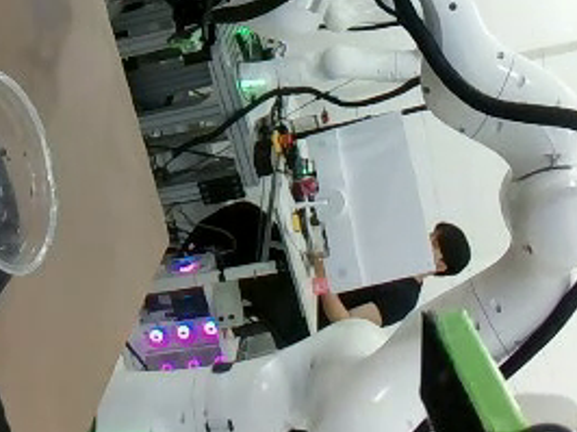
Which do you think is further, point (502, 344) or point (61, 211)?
point (502, 344)

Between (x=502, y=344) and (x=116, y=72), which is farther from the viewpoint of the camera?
(x=116, y=72)

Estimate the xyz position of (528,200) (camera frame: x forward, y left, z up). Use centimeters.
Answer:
(86.1, -27.2, 1.4)

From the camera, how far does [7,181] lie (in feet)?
1.208

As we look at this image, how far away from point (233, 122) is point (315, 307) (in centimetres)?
84.4

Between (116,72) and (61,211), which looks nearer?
(61,211)

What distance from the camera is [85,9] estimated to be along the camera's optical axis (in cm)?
87.6

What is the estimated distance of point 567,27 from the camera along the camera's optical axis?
412.5 centimetres

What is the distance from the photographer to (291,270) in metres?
2.866

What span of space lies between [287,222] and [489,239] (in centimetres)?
210.6

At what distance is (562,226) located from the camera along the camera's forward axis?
0.830m

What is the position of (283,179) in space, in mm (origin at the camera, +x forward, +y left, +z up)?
(2830, 18, 132)

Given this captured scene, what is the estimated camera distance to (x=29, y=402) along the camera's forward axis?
2.027 feet

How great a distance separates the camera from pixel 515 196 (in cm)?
88.4

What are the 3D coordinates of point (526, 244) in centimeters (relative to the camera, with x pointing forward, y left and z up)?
(86.8, -27.2, -3.5)

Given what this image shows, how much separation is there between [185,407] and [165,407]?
0.025m

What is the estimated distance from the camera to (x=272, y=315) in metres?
3.216

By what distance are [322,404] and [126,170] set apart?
0.370 meters

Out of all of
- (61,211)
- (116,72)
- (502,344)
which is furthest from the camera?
(116,72)

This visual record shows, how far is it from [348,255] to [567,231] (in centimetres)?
189.6

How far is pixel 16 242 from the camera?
1.166 feet

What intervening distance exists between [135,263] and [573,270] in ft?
1.691

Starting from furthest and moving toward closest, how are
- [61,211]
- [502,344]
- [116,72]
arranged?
[116,72], [502,344], [61,211]
